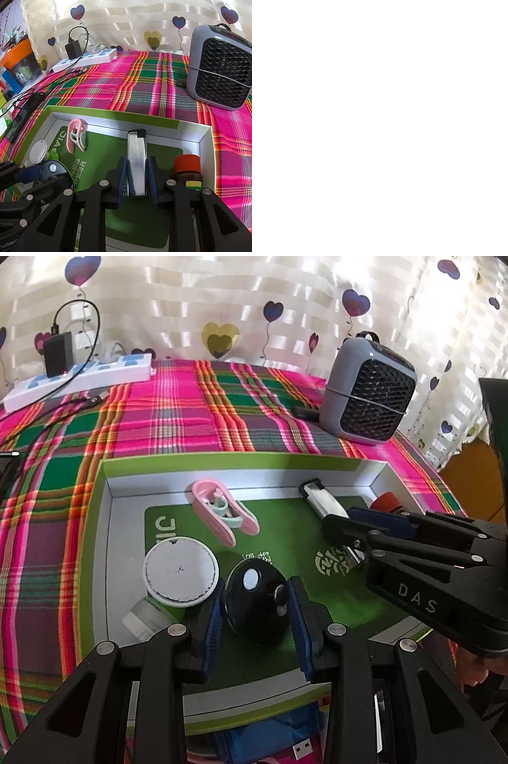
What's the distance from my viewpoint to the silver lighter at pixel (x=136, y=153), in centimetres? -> I'd estimate 12.2 centimetres.
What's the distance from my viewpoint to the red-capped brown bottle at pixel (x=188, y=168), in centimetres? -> I'd estimate 8.7 centimetres.
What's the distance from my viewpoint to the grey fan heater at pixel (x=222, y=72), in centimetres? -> I'd estimate 11.0 centimetres.
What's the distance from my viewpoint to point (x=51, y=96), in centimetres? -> I'd estimate 25.3 centimetres.
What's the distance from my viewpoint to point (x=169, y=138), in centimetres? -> I'd estimate 13.8 centimetres.
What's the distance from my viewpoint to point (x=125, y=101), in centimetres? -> I'd estimate 19.5 centimetres.
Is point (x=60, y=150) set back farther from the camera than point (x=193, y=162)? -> Yes
